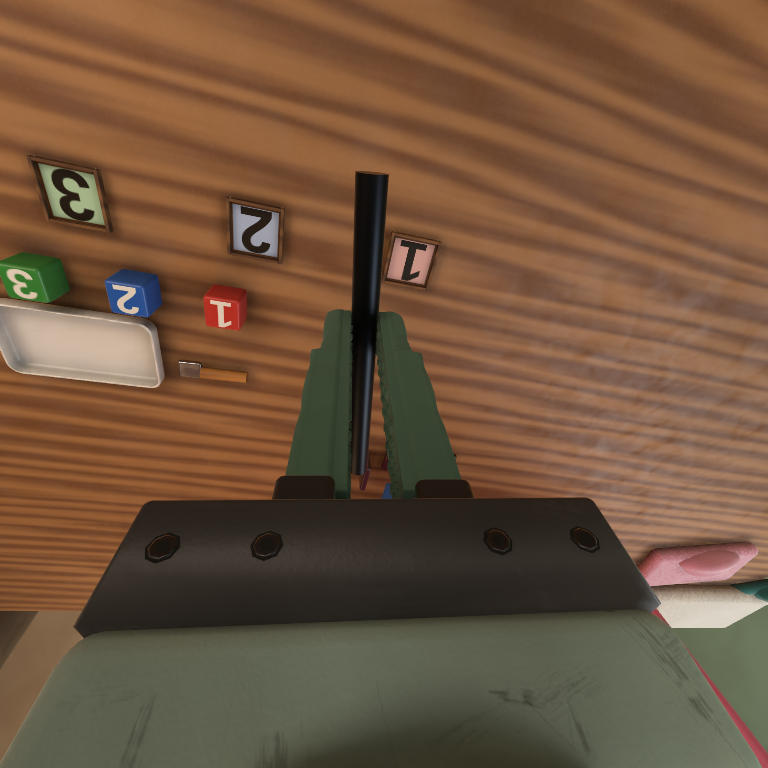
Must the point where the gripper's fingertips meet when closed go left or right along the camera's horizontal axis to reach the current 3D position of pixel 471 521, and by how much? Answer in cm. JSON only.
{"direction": "right", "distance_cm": 2.4}

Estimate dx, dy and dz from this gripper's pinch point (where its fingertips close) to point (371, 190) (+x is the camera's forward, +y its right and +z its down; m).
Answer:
(-0.042, 0.005, -0.041)

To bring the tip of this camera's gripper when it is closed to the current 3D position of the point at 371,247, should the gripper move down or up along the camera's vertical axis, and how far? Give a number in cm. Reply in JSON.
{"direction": "up", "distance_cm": 2.5}

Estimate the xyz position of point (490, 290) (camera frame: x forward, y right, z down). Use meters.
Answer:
(0.466, 0.139, -0.122)

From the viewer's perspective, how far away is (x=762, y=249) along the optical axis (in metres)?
0.46

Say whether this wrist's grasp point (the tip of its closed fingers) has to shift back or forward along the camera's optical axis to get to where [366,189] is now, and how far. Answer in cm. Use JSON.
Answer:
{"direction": "back", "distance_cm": 4.2}

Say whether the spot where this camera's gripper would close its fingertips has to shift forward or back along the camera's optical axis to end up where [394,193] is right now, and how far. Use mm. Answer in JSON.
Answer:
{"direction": "forward", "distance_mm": 224}

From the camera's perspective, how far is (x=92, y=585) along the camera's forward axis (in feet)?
2.69

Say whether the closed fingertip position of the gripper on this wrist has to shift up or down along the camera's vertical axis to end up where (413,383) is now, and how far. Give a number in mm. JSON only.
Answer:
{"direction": "down", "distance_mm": 26}

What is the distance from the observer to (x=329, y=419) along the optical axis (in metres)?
0.10

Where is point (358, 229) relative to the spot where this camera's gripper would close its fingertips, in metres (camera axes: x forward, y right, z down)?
(-0.034, 0.000, -0.031)

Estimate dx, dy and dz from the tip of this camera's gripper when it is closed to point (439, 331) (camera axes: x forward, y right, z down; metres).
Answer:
(0.330, 0.086, -0.047)

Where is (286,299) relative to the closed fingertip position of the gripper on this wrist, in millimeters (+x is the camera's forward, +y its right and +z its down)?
(286, -114, -81)

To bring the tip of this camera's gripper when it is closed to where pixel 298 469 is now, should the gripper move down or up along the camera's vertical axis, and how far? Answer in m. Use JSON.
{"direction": "down", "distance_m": 0.046}

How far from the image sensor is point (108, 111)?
0.33 m

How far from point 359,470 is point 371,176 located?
14.5 centimetres

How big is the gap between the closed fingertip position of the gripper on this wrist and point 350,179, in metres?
0.29

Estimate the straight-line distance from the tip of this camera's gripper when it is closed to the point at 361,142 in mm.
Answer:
293
